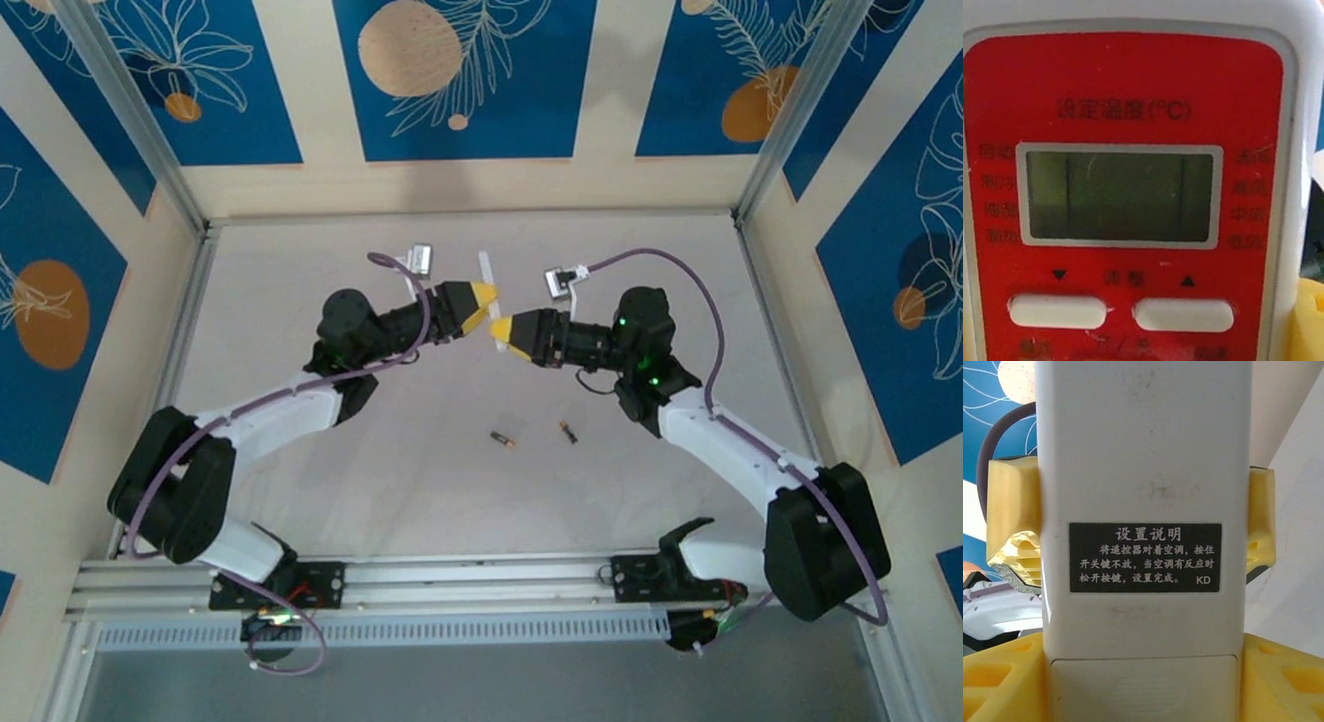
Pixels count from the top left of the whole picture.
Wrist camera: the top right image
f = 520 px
Figure out the length of the grey screen seen at (1119, 196). Measure in cm. Leave out the unit. 2.6
